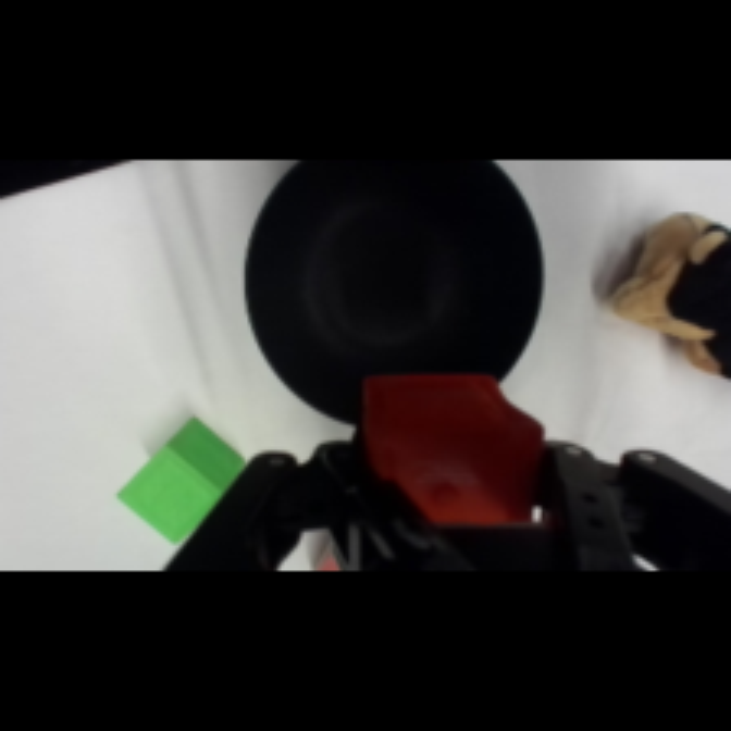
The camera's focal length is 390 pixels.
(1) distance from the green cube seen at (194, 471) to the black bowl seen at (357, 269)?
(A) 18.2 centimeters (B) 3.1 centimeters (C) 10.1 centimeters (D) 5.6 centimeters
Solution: (A)
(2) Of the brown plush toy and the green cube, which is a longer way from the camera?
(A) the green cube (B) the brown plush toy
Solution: (A)
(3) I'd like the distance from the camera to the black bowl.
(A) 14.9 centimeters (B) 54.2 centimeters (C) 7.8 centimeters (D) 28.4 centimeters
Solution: (D)
